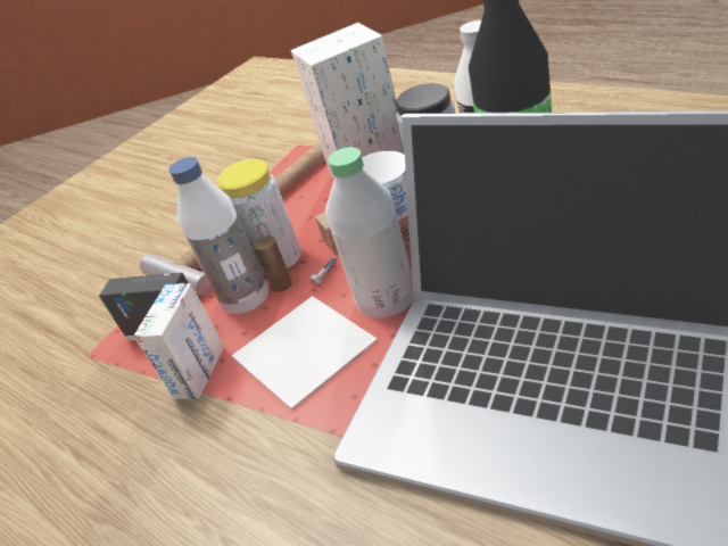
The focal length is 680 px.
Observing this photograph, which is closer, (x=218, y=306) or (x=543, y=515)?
(x=543, y=515)

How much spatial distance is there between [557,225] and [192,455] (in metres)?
0.386

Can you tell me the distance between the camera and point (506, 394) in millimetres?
574

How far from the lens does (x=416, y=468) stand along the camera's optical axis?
0.540 m

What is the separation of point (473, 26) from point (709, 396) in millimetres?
436

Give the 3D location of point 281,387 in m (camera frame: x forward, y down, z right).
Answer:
(0.653, 0.109, -0.079)

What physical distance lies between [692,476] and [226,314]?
0.487 m

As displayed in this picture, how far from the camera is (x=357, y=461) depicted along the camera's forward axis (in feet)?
1.831

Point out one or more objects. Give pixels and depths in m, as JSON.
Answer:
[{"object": "box", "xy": [349, 92], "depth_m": 0.820}, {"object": "bottle", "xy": [217, 239], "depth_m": 0.698}]

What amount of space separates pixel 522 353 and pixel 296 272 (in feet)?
0.981

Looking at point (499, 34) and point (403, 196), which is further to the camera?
point (403, 196)

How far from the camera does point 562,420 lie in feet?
1.773

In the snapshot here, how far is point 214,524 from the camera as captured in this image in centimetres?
55.9

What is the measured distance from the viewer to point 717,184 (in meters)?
0.527

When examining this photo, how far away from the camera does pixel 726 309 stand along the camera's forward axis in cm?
55.8

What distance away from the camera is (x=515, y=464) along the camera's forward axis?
1.711 feet

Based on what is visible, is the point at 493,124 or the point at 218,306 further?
the point at 218,306

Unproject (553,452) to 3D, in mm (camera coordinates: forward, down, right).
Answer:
(522, 137, 145)
